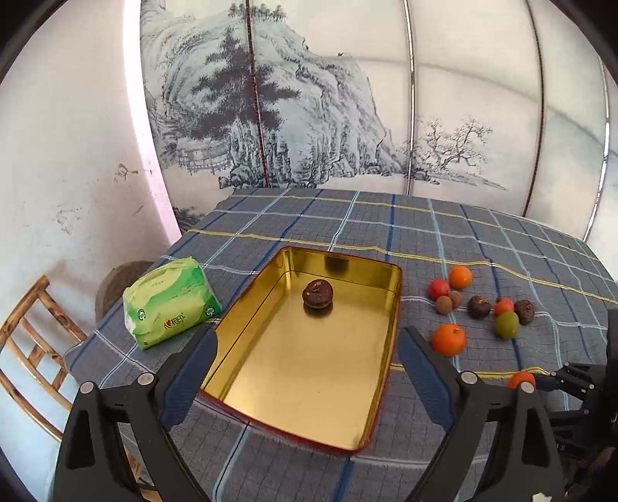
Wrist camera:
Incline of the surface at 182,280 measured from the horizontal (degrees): 24 degrees
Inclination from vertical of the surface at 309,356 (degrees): 90 degrees
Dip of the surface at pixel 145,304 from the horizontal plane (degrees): 35 degrees
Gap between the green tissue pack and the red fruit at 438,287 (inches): 11 inches
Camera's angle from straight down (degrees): 56 degrees
